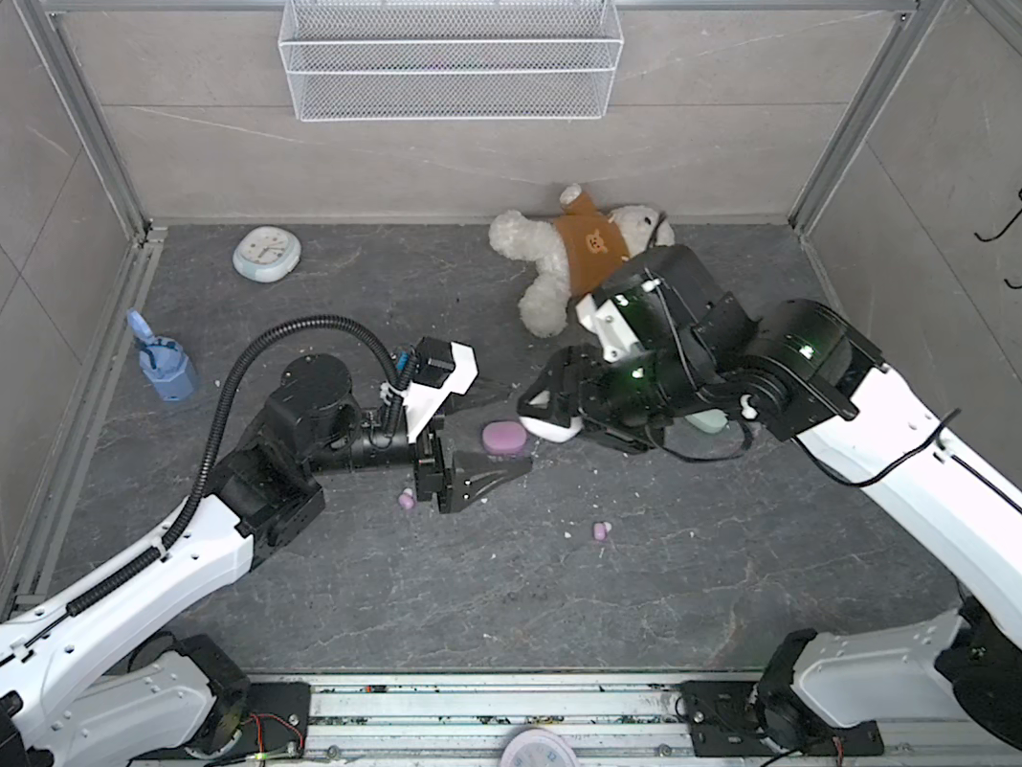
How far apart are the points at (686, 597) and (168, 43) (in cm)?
101.1
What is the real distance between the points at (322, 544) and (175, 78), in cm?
70.3
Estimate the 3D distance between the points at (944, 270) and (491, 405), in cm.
70.5
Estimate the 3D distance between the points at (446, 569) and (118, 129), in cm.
83.4
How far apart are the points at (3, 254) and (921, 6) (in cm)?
125.8
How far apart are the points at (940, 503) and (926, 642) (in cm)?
17.9
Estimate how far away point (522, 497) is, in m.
0.919
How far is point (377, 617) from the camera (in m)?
0.822
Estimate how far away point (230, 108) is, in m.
1.088
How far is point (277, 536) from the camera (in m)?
0.554
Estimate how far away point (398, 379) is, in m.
0.562
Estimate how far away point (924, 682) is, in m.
0.505
